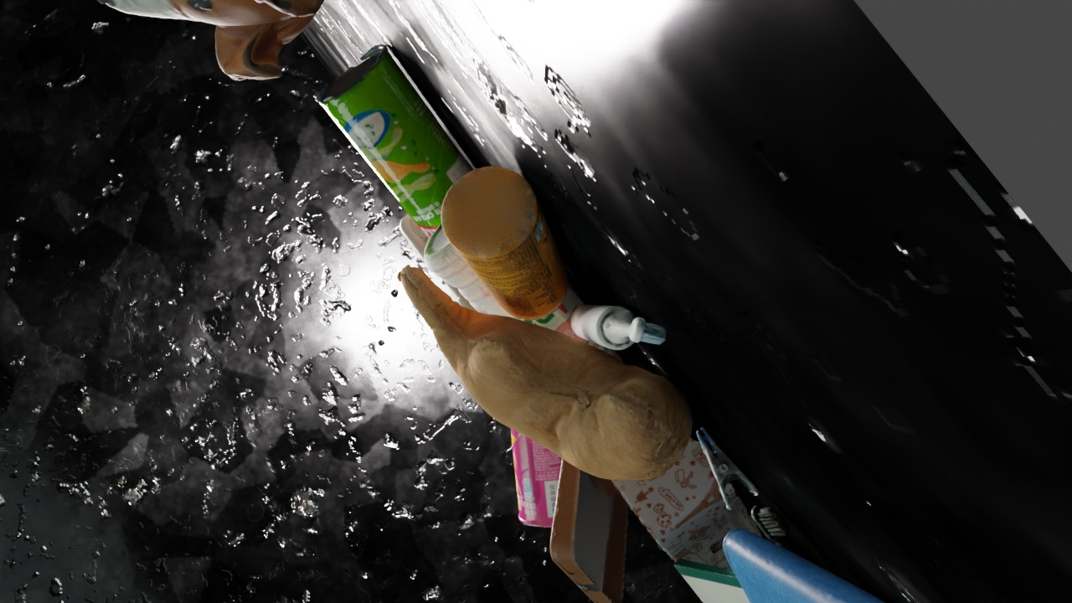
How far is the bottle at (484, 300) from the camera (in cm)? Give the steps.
Edges: (402, 219), (583, 305)
Physical span ≈ 16.7 cm
Apparent span = √((583 − 402)² + (305 − 219)²) = 200 px
Focal length ≈ 770 px
Distance = focal length × physical span / apparent span = 770 × 16.7 / 200 = 64.3 cm
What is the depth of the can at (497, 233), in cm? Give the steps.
Edges: (468, 172), (542, 317)
Physical span ≈ 10.8 cm
Apparent span = √((542 − 468)² + (317 − 172)²) = 163 px
Distance = focal length × physical span / apparent span = 770 × 10.8 / 163 = 51.0 cm
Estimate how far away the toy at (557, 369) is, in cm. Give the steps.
Edges: (403, 288), (691, 419)
Physical span ≈ 21.8 cm
Apparent span = √((691 − 403)² + (419 − 288)²) = 316 px
Distance = focal length × physical span / apparent span = 770 × 21.8 / 316 = 53.1 cm
